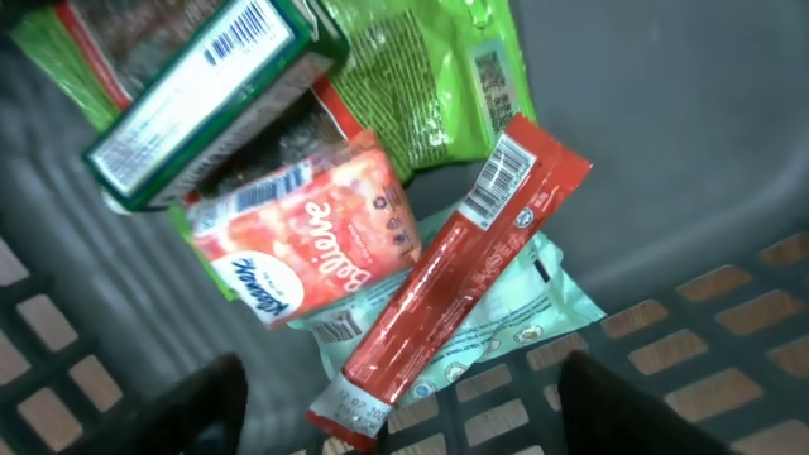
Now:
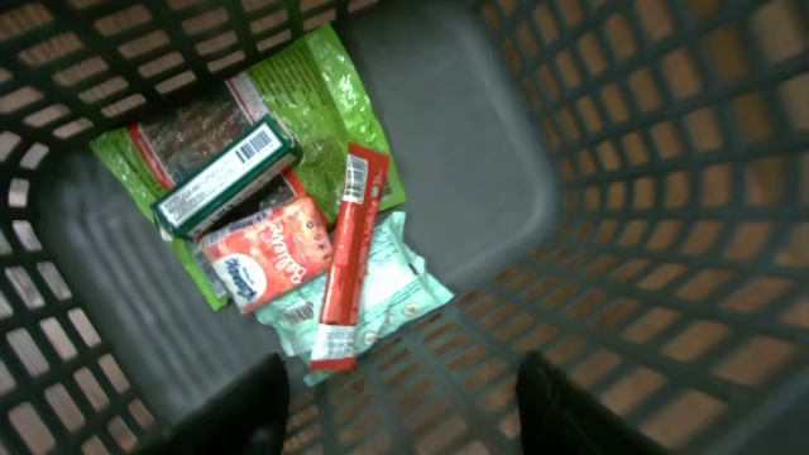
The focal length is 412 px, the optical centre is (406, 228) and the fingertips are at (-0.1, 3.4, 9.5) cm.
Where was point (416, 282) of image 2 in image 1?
[545, 296]
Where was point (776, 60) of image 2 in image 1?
out of view
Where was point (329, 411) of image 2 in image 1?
out of view
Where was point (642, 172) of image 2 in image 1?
out of view
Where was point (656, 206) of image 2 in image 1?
out of view
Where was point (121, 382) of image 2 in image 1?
[110, 392]
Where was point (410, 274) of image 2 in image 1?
[536, 283]
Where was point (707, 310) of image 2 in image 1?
out of view
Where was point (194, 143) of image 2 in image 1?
[158, 32]
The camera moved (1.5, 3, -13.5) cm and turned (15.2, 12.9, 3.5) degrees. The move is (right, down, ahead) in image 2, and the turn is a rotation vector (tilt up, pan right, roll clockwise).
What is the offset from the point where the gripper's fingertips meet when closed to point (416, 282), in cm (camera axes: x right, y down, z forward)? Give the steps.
Match in image 1: (545, 296)
Lens distortion: small
Corrected for the turn = (545, 296) rotated by (-15.2, -12.9, -3.5) degrees = (461, 403)
Shift in y = 403 − 282 = 121 px
Pixels from centre = 403 − 228 = 175 px
Depth = (focal length × move down − pixels from centre × move ahead) / shift = (412 × 3 − 175 × (-13.5)) / 121 = (1236 − (-2362.5)) / 121 = 3598.5 / 121 = 29.7 cm
Right of the camera = (x − centre x) × depth / focal length = (416 − 406) × 29.7 / 412 = 0.7 cm
Down from the camera = (y − centre y) × depth / focal length = (282 − 228) × 29.7 / 412 = 3.9 cm
Offset = (right, down, depth) − fingertips = (0.7, 3.9, 29.7) − (-0.1, 3.4, 9.5) = (0.8, 0.5, 20.2) cm
Between the fingers? no
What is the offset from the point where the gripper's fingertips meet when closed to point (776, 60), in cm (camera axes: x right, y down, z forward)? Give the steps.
Match in image 1: out of view, so can't triangulate
Depth ≈ 18.6 cm
Right of the camera ≈ 16.9 cm
Down from the camera ≈ -7.7 cm
Offset = (right, down, depth) − fingertips = (16.9, -7.7, 18.6) − (-0.1, 3.4, 9.5) = (17.0, -11.1, 9.1) cm
Between the fingers? no
